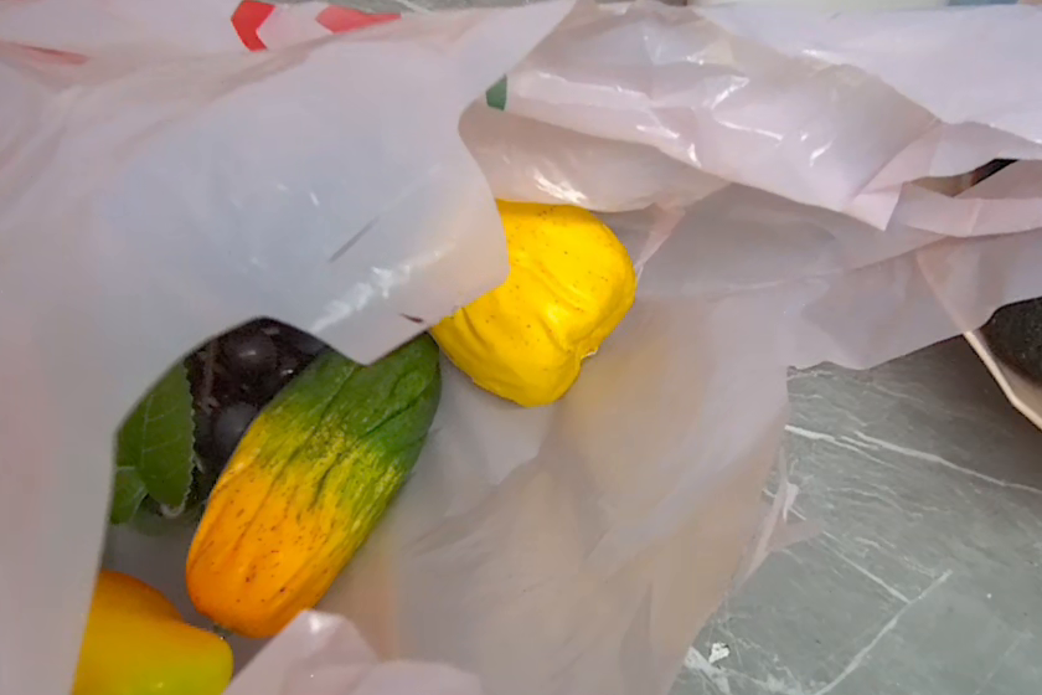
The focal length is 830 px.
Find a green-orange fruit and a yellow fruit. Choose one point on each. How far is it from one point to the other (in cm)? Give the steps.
Green-orange fruit: pixel (323, 461), depth ≈ 26.2 cm
Yellow fruit: pixel (521, 336), depth ≈ 27.6 cm
Difference in the image plane ≈ 7.1 cm
Depth difference = 27.6 − 26.2 = 1.4 cm
Straight-line distance = √(difference in the image plane² + depth difference²) = √(7.1² + 1.4²) = 7.2 cm
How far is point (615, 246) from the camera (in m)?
0.280
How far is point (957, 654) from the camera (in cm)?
29.0
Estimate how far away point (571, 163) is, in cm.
25.7
